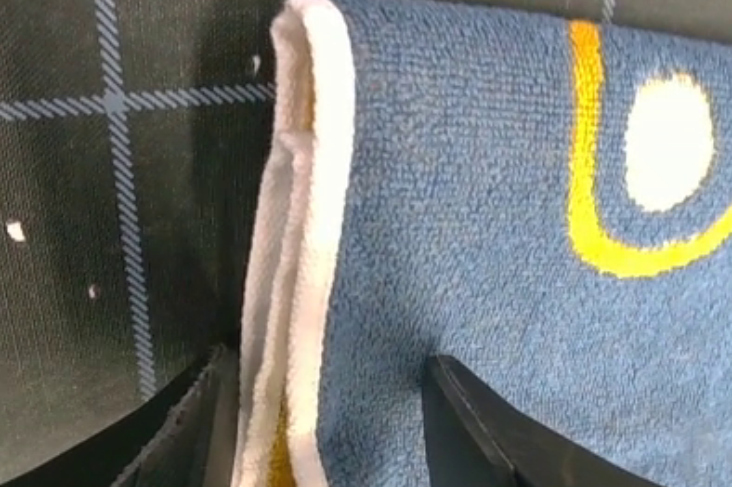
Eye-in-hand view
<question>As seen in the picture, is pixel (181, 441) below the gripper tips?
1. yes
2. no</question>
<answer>1. yes</answer>
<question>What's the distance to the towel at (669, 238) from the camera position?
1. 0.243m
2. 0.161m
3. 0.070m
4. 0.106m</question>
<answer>2. 0.161m</answer>
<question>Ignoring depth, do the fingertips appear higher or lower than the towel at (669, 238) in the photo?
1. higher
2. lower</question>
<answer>2. lower</answer>
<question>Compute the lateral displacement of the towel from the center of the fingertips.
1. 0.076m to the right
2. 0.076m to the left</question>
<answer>1. 0.076m to the right</answer>
